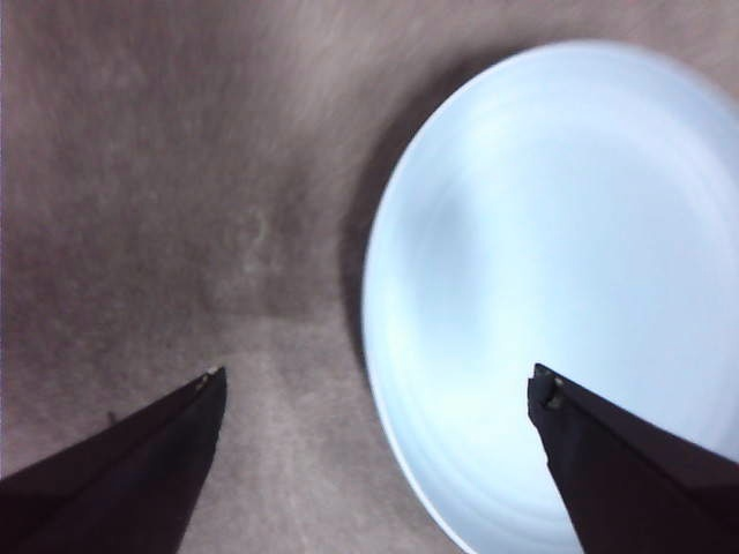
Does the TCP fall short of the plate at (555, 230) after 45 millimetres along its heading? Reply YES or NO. YES
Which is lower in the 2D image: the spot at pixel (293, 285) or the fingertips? the fingertips
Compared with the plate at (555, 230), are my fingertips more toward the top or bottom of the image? bottom
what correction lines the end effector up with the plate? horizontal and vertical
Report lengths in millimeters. right by 70 millimetres; up by 16 millimetres
